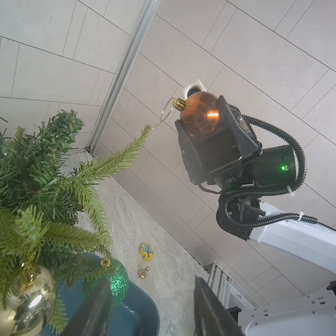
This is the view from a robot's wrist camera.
### Determine how far the end effector tips are from the gold ornament at [28, 296].
11.5 cm.

### How far does the camera sit from the green ornament at [118, 278]?
22.4 cm.

### left or right for the green ornament at [118, 278]
Left.

### Left or right of the gripper: the copper ornament at [200, 113]?
Right.

### Give the along-axis distance from the fingertip plane to the copper ornament at [200, 113].
15.8 cm.

### Is moving up or moving down in the wrist cam view what aims the gripper at the copper ornament at [200, 113]?
Up.

